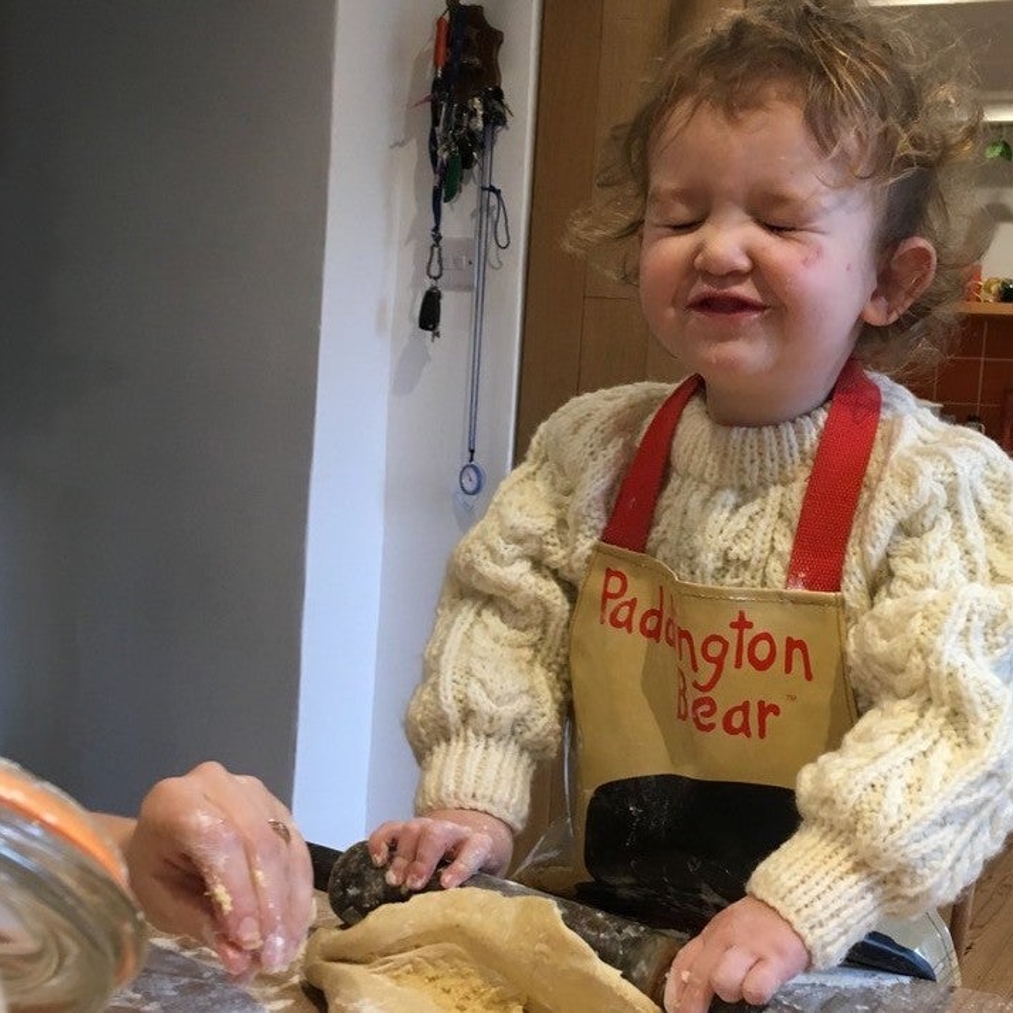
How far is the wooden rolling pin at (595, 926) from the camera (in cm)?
56.6
